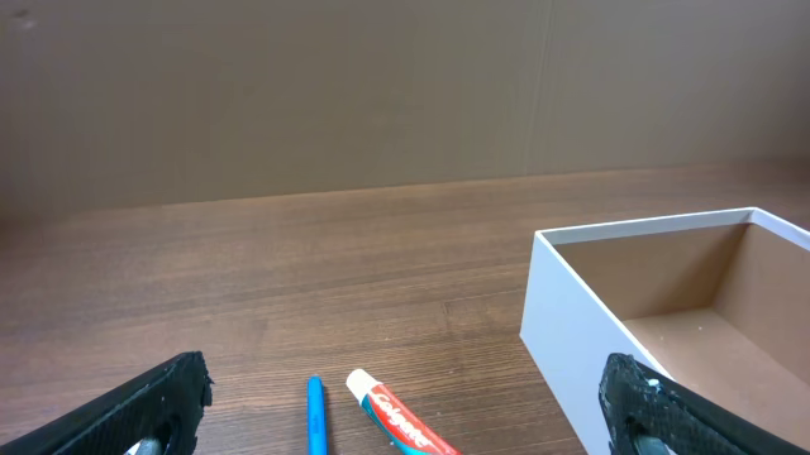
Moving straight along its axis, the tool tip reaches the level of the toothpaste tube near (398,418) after 108 mm.
